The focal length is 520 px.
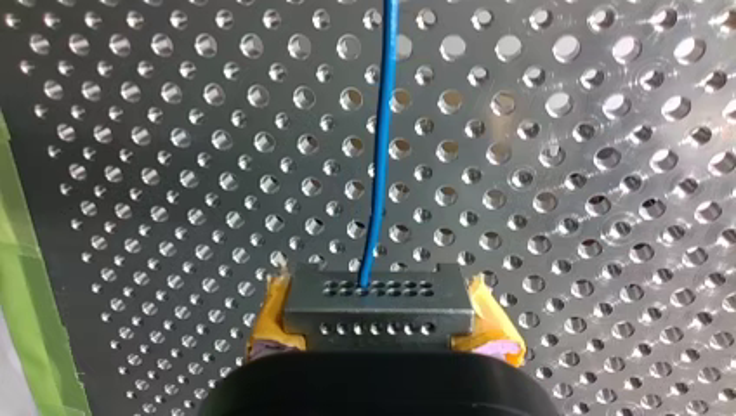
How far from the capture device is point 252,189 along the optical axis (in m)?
0.24

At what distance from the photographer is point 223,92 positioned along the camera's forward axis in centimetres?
22.2

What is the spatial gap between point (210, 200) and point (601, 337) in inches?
7.59

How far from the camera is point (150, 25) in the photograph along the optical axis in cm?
21.6

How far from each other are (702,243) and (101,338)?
0.32m

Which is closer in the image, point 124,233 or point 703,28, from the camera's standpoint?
point 703,28

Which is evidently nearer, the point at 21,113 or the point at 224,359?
the point at 21,113

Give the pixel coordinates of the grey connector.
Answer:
(379, 300)

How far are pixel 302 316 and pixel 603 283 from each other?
0.534 ft

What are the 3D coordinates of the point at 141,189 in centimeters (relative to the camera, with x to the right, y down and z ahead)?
(-11.1, -1.6, 25.5)

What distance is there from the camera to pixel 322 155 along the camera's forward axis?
226mm

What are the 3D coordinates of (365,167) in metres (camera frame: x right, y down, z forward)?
(-0.002, -0.024, 0.224)

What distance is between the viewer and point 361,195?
0.23m

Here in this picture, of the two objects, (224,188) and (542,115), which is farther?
(224,188)

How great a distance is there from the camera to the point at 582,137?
201 mm

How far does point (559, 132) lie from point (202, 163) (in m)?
0.16

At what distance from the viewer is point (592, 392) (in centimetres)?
25.4

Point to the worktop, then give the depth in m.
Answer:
[592,174], 0.206 m

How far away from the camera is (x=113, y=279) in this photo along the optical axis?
287mm
